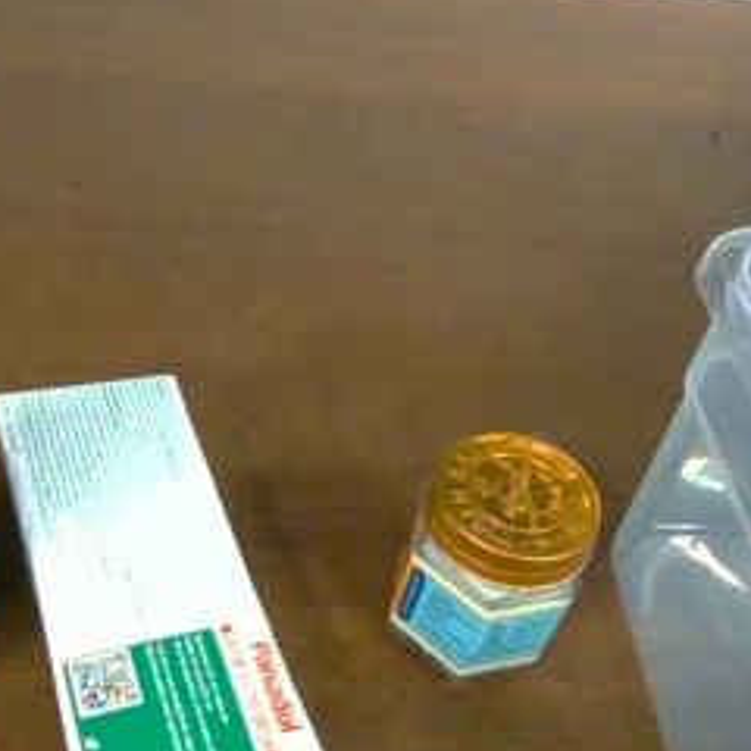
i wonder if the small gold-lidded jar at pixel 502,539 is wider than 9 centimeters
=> no
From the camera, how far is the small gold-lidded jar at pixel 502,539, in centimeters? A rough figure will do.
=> 23
